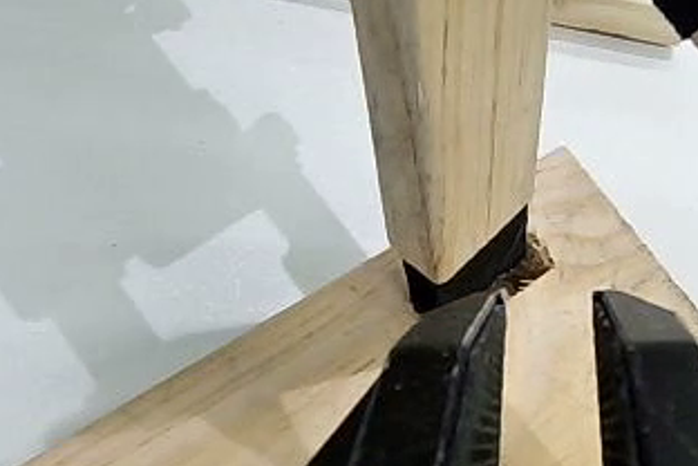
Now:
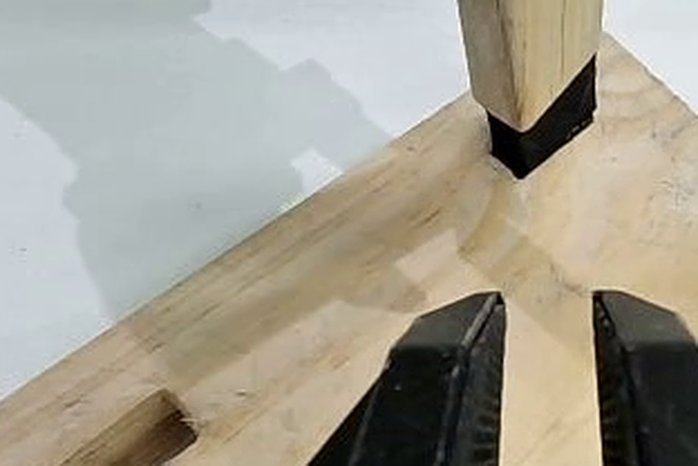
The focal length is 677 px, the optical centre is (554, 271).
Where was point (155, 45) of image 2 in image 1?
[71, 81]
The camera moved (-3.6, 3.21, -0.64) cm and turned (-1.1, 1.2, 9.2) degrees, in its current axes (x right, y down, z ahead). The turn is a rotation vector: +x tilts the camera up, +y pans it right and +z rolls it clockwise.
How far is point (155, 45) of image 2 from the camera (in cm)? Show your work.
Same point in image 1: (71, 81)
Lens distortion: small
Without the rotation = (71, 81) rotated by (1.1, -1.2, -9.2) degrees = (21, 146)
Parallax in x = 21 - 155 = -134 px
Pixels from centre = 21 - 554 = -533 px
Depth = (focal length * move right - pixels from centre * move ahead) / parallax = (677 * (-3.6) - (-533) * (-0.64)) / (-134) = (-2437.2 - 341.12) / (-134) = -2778.32 / (-134) = 20.7 cm
